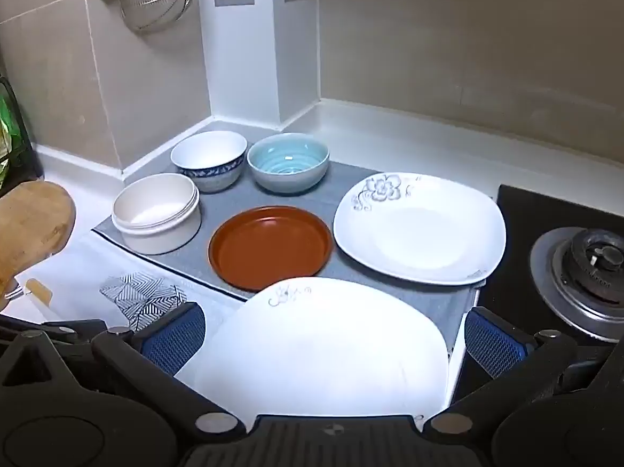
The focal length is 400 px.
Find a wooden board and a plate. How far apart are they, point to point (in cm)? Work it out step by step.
Wooden board: at (25, 225), depth ≈ 47.0 cm
Plate: at (420, 228), depth ≈ 50.0 cm
Offset across the image ≈ 58.4 cm
Depth offset = 50.0 - 47.0 = 3.0 cm
Total distance = sqrt(offset across the image^2 + depth offset^2) = sqrt(58.4^2 + 3.0^2) = 58.5 cm
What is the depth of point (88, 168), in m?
0.539
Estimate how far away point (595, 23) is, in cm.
46.5
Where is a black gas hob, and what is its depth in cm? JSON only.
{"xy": [595, 276], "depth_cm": 36.9}
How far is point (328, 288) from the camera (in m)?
0.387
